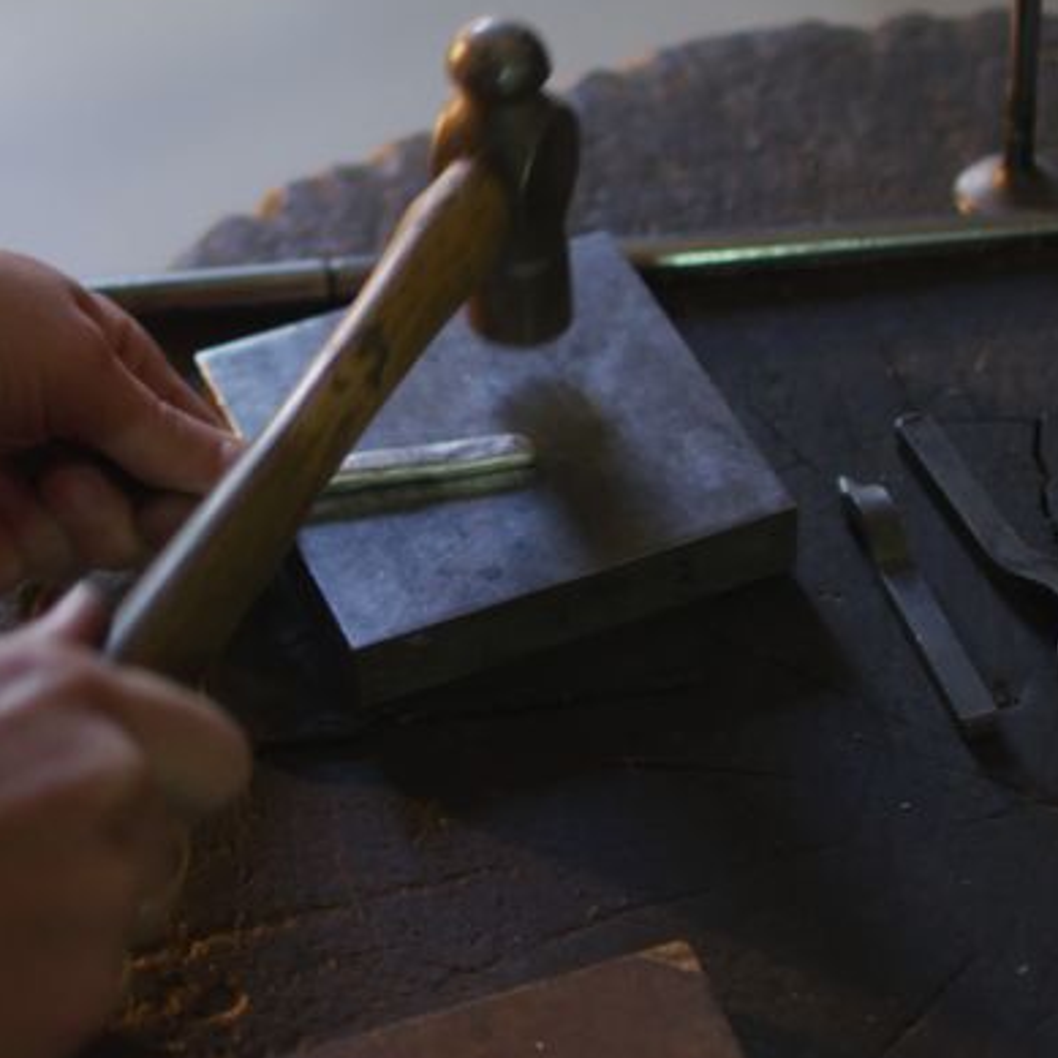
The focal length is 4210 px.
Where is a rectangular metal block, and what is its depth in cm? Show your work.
Position in the image: (561, 531)
Opposite edges: (308, 526), (765, 461)
Apparent size = √((765 − 308)² + (526 − 461)²) = 462 px
Real size ≈ 10.9 cm
Depth = focal length × real size / apparent size = 4210 × 10.9 / 462 = 99.3 cm
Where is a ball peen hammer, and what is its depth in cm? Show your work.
Position in the image: (384, 338)
Opposite edges: (148, 664), (556, 101)
Apparent size = √((556 − 148)² + (664 − 101)²) = 695 px
Real size ≈ 16.0 cm
Depth = focal length × real size / apparent size = 4210 × 16.0 / 695 = 96.9 cm
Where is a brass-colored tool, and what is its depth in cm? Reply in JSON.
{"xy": [735, 248], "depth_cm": 108.9}
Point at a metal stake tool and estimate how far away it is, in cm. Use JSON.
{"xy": [1021, 88], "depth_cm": 109.2}
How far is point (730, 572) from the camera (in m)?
1.00
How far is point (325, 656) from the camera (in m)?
1.00
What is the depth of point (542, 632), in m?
0.99
